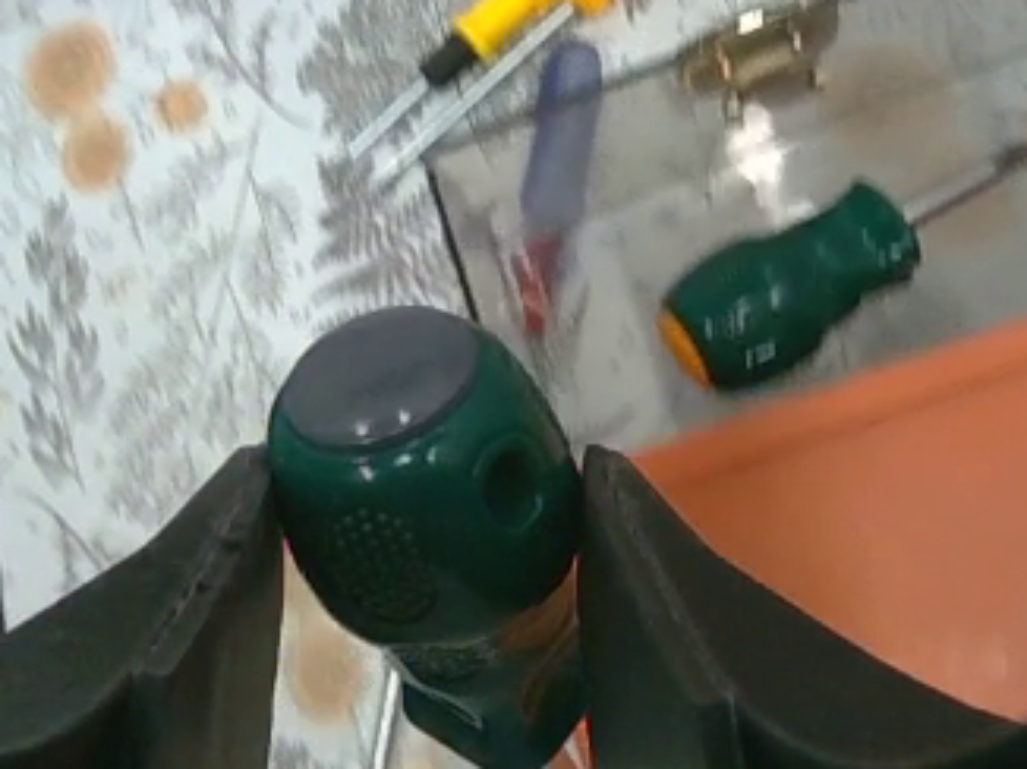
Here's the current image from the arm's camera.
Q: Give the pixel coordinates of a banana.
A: I can't tell, because I don't see any banana.
